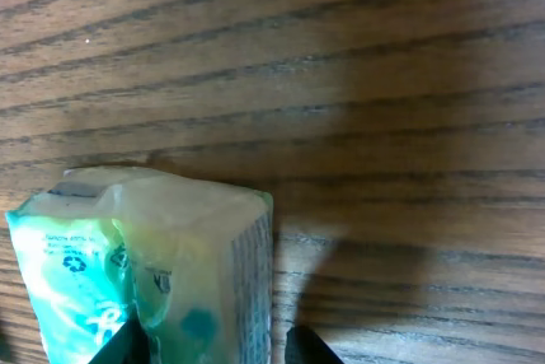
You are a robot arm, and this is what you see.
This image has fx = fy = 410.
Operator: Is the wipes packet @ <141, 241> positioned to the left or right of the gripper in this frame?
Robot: Left
